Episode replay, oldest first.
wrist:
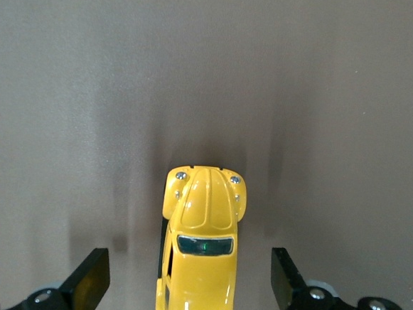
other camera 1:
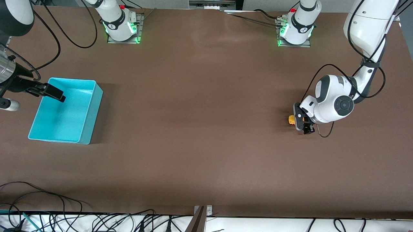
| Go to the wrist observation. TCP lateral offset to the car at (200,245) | Right 0.006 metres. |
